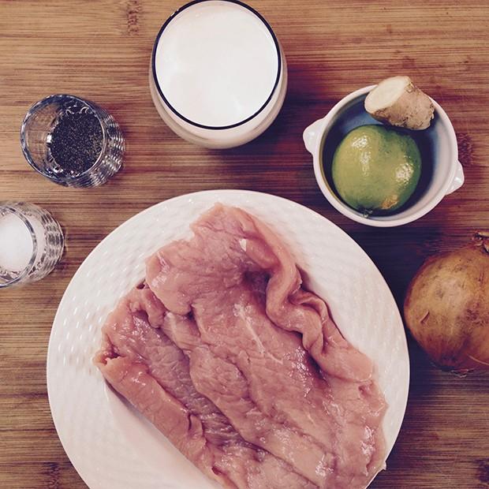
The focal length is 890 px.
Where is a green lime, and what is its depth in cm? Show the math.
Location: (376, 169)
Edges: (338, 193), (415, 143)
Apparent size = √((415 − 338)² + (193 − 143)²) = 92 px
True size ≈ 5.3 cm
Depth = focal length × true size ÷ apparent size = 890 × 5.3 ÷ 92 = 51.3 cm
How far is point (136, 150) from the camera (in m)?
0.59
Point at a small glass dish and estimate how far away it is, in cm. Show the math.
Location: (44, 132)
Edges: (24, 118), (121, 166)
Apparent size = √((121 − 24)² + (166 − 118)²) = 108 px
True size ≈ 6.9 cm
Depth = focal length × true size ÷ apparent size = 890 × 6.9 ÷ 108 = 56.9 cm
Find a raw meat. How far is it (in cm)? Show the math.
Location: (244, 363)
Edges: (147, 261), (363, 486)
Apparent size = √((363 − 147)² + (486 − 261)²) = 312 px
True size ≈ 19.2 cm
Depth = focal length × true size ÷ apparent size = 890 × 19.2 ÷ 312 = 54.8 cm
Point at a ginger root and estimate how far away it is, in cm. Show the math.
Location: (400, 104)
Edges: (368, 93), (432, 115)
Apparent size = √((432 − 368)² + (115 − 93)²) = 68 px
True size ≈ 3.8 cm
Depth = focal length × true size ÷ apparent size = 890 × 3.8 ÷ 68 = 49.7 cm
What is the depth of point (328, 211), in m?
0.58
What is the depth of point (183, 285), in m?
0.55
